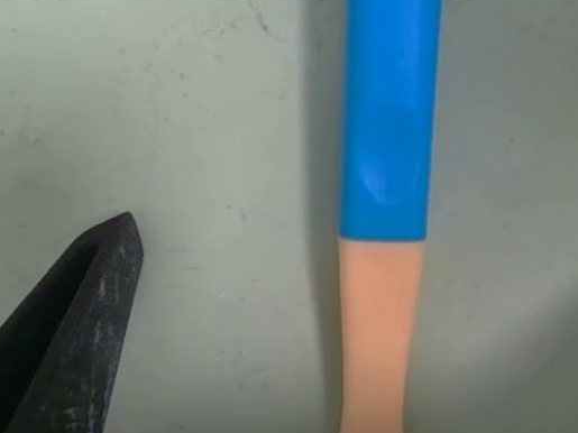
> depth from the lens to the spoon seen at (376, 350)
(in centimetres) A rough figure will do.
11
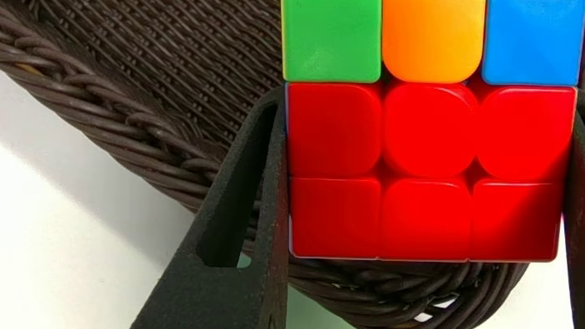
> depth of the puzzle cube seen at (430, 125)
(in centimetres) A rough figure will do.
11
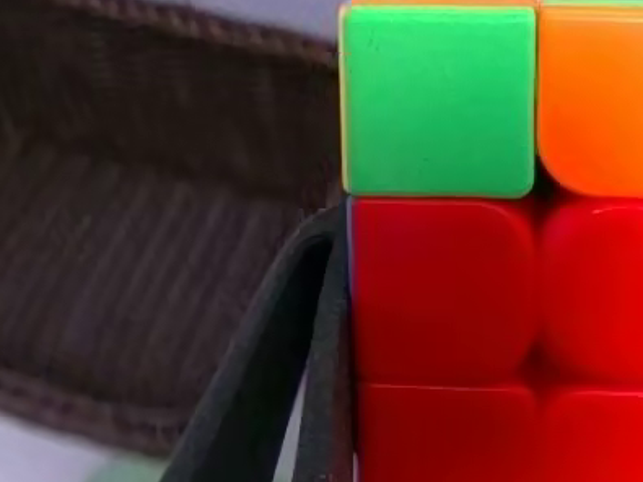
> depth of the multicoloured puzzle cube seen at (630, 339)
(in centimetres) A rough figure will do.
11
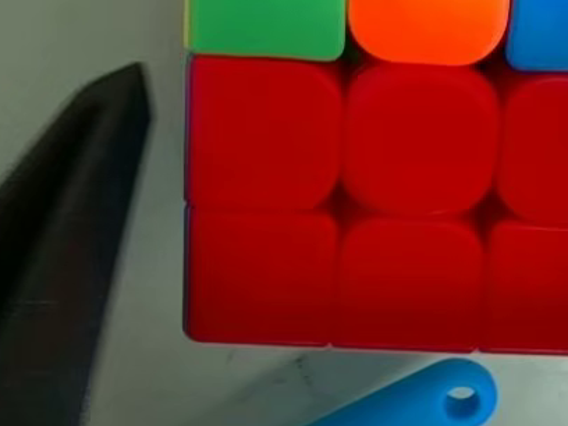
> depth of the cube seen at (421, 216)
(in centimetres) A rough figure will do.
11
